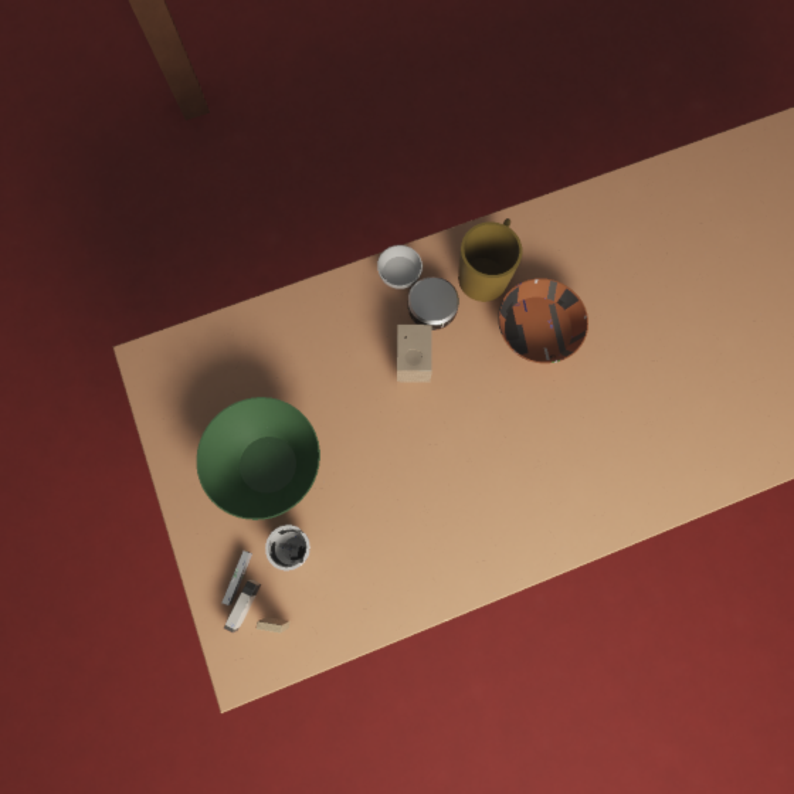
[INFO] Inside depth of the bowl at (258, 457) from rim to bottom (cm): 8 cm
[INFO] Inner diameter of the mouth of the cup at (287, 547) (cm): 6 cm
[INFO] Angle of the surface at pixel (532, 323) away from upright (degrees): 90°
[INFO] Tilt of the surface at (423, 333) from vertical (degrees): 90°
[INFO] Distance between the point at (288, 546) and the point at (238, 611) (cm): 12 cm
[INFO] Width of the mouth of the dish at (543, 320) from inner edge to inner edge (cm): 14 cm
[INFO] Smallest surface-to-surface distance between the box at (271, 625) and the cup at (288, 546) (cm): 7 cm
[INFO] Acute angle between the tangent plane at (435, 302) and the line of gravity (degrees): 90°
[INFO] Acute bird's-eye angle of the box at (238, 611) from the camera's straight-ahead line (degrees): 25°
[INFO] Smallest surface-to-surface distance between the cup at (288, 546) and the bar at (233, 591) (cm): 4 cm
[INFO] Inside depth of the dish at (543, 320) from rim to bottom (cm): 4 cm
